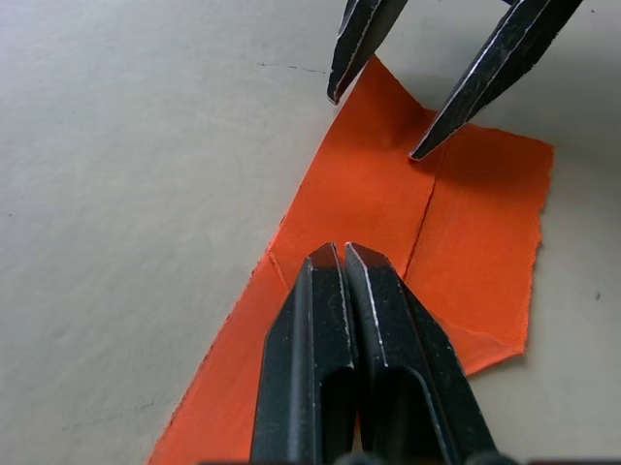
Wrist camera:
**Need the closer of the surface at 133,375 and the surface at 401,128 to the camera.**
The surface at 133,375

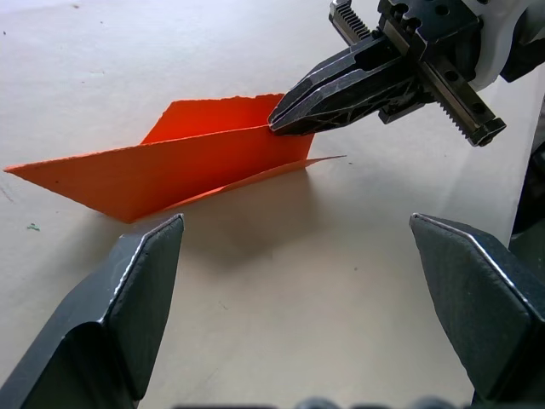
**Need the closer of the surface at 119,300 and the surface at 302,232 to the camera.**
The surface at 119,300

